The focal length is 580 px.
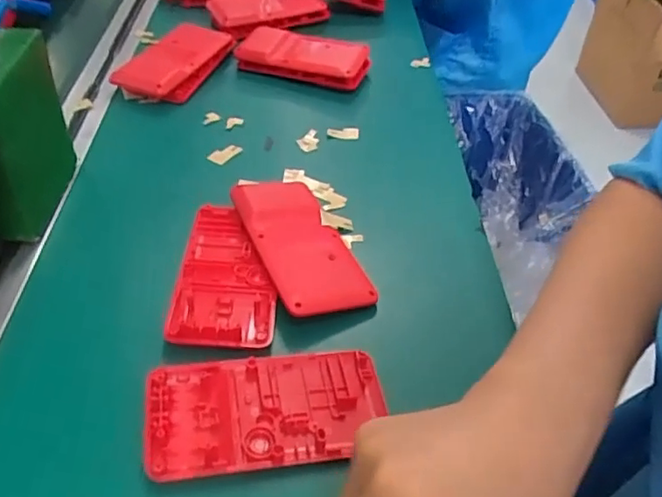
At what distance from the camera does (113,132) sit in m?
0.48

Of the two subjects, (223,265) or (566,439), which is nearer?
(566,439)

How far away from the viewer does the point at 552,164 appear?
75.8 centimetres

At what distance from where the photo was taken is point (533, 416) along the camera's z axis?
237 mm

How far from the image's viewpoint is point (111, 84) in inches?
20.11

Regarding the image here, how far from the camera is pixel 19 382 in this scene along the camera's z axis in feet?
1.73

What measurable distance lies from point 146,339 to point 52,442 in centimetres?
12.6

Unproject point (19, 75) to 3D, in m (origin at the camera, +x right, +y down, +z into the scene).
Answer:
(-0.181, -0.100, 0.330)

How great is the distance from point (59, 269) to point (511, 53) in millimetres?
713

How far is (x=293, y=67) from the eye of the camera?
54.1cm

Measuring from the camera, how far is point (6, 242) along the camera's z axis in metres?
0.37

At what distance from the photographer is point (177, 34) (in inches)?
21.68

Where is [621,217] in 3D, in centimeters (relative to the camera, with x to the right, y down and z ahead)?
(15.7, -1.7, 32.3)

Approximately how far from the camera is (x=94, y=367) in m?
0.55

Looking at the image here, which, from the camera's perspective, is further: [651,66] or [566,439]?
[651,66]

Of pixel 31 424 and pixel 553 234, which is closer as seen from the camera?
pixel 31 424

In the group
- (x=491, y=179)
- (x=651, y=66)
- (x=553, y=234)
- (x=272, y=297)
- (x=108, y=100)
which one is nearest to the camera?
(x=272, y=297)

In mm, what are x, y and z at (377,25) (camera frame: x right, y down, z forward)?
(51, -249, 654)

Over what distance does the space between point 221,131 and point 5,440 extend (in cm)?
34.2

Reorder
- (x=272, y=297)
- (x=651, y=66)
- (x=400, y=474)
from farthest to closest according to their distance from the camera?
1. (x=651, y=66)
2. (x=272, y=297)
3. (x=400, y=474)

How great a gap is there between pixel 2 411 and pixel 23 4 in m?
0.41

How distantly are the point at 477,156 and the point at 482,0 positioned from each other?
0.22 meters

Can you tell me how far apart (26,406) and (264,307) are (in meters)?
0.32
